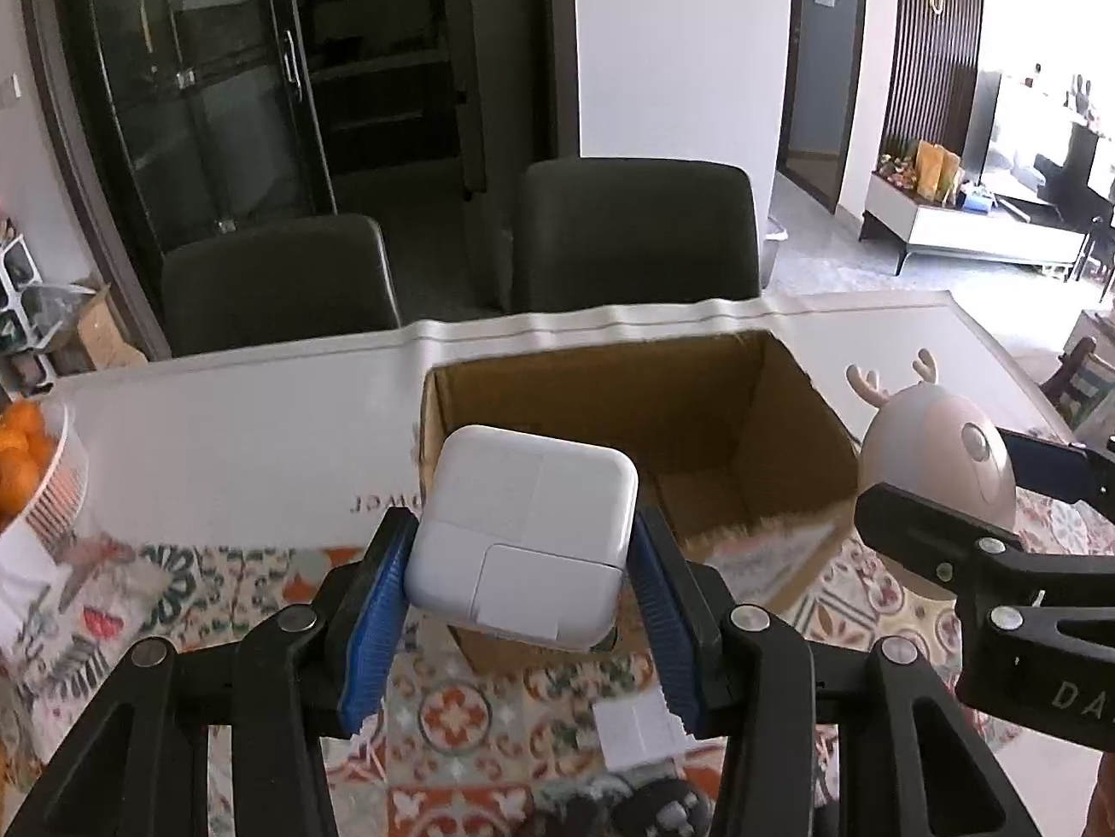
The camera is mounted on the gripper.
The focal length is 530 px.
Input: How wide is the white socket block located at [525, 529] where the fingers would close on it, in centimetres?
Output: approx. 4.2 cm
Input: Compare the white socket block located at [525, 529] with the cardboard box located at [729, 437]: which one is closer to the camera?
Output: the white socket block
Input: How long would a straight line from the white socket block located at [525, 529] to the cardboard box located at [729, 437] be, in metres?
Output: approx. 0.317 m
